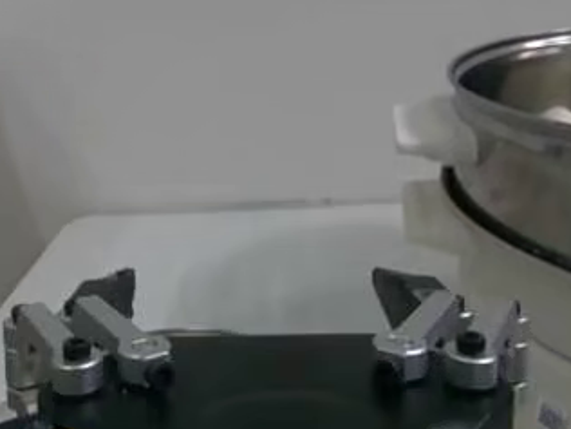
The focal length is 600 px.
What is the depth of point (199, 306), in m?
0.543
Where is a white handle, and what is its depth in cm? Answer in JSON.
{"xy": [432, 134], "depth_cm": 34.7}
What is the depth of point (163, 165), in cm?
72.6
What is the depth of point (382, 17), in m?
0.637
